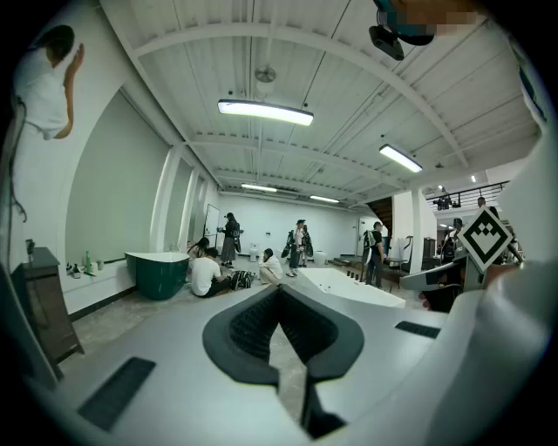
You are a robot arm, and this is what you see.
Q: Which lies at a shorter distance from the camera: point <261, 98> or point <213, 118>?
A: point <261, 98>
Q: Which lies at a shorter distance from the camera: point <250, 186> or point <205, 114>?
A: point <205, 114>
Q: Which lies at a shorter distance from the camera: point <197, 147> or point <323, 111>?
A: point <323, 111>
